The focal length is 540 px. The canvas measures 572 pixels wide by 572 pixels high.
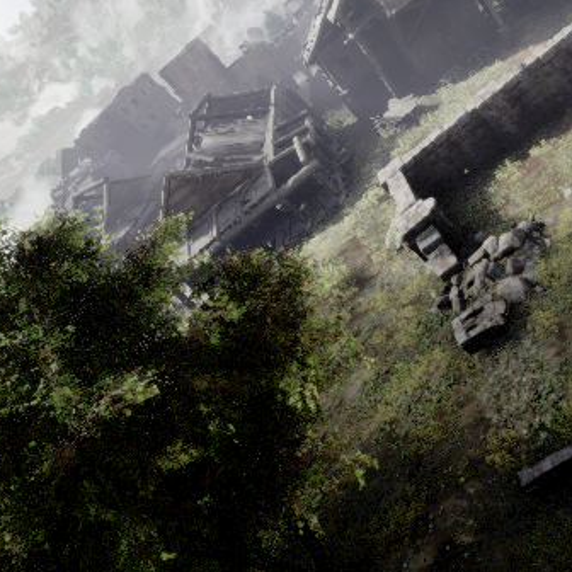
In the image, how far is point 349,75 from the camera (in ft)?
122

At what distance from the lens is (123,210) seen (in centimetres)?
4604

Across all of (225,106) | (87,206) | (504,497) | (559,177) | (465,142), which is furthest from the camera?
(87,206)

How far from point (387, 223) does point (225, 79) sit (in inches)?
1725

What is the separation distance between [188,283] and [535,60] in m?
23.6

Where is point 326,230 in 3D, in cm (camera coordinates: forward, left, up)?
(2752, -213, 285)

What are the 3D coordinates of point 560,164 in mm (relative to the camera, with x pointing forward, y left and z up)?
(17817, -9757, 4346)

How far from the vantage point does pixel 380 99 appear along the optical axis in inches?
1575

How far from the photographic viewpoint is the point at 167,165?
64.6 m

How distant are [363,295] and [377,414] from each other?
6564 millimetres

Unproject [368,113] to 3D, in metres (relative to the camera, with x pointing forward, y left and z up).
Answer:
(40.42, -6.35, 13.22)

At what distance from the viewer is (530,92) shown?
66.6 ft

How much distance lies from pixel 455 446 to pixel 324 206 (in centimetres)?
1928

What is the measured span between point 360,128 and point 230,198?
1307 cm

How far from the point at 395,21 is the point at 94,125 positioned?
162ft

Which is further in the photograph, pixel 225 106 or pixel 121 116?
pixel 121 116

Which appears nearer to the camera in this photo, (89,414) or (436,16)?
(89,414)

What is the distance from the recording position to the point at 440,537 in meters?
11.0

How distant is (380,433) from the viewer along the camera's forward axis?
14861mm

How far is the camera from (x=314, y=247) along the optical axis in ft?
89.8

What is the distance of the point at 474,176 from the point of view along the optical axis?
21.9 metres

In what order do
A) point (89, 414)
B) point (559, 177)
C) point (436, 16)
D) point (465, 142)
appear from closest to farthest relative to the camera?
point (89, 414) → point (559, 177) → point (465, 142) → point (436, 16)

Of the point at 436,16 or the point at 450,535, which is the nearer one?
the point at 450,535
